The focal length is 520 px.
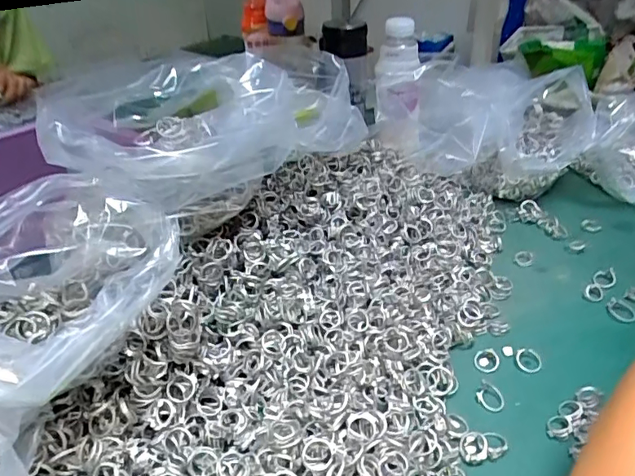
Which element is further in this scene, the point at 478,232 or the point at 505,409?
the point at 478,232

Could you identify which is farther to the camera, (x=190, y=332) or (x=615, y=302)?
(x=615, y=302)

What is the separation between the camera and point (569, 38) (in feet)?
5.572

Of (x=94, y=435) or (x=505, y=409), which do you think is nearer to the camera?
(x=94, y=435)

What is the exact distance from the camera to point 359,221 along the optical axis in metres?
0.586

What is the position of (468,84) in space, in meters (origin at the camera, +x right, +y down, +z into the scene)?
(0.244, -0.248, 0.818)

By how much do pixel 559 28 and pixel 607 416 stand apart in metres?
1.802

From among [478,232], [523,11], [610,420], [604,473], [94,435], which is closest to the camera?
[604,473]

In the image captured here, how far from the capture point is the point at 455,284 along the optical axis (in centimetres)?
51.2

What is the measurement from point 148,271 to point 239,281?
131 mm

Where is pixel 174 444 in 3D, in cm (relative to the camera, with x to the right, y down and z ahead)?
(-10.3, 14.9, 38.0)

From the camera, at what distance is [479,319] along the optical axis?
1.555 ft

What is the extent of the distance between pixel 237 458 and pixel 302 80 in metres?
0.412

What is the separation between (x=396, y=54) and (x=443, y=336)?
0.442 m

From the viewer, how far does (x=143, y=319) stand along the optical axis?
0.385m

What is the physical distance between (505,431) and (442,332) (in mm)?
102

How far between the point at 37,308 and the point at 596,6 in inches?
76.45

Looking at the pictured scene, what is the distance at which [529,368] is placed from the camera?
435 mm

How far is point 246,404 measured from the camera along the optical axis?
1.318 feet

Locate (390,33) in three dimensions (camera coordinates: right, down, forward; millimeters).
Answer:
(101, -284, 709)

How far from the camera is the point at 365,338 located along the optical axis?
44.7 cm

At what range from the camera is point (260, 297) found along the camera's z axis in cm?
46.2

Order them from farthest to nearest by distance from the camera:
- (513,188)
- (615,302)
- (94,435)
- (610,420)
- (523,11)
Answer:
(523,11)
(513,188)
(615,302)
(94,435)
(610,420)
